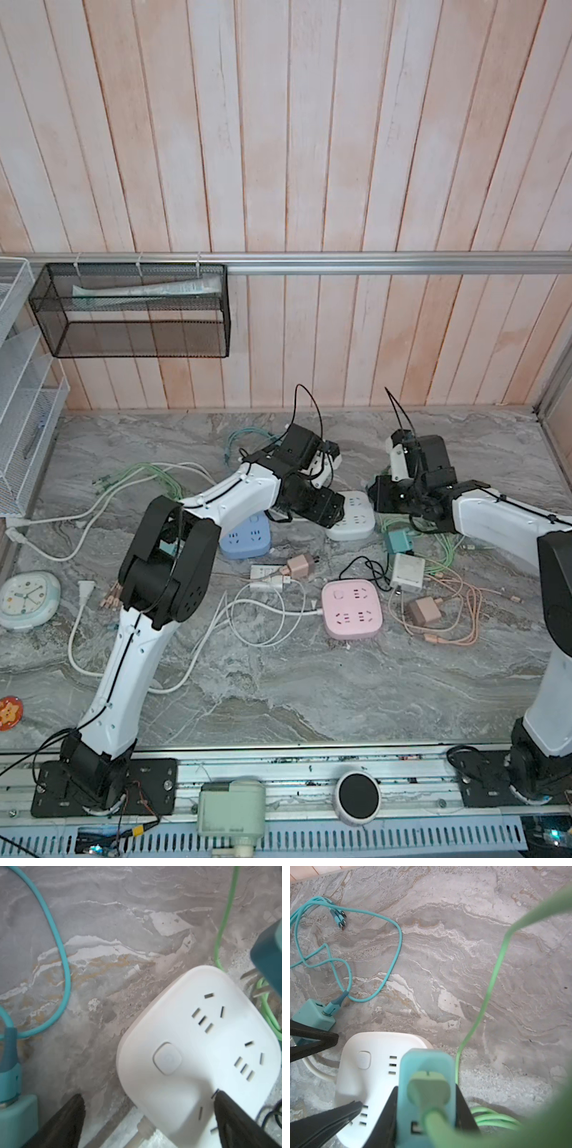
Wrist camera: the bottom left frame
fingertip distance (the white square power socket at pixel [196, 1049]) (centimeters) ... 4
